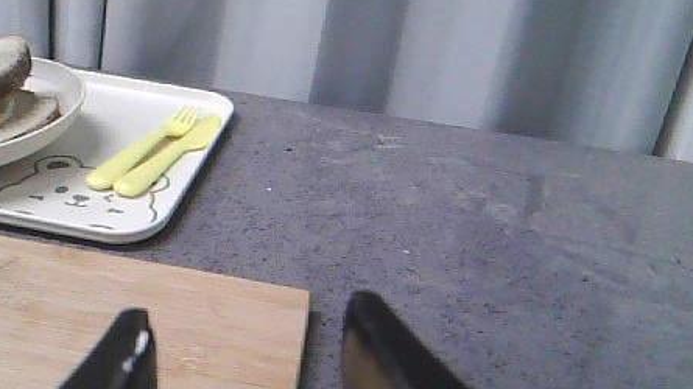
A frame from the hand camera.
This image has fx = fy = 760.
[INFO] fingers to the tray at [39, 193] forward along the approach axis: 392 mm
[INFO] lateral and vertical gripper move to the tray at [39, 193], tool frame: left by 147 mm; down by 146 mm
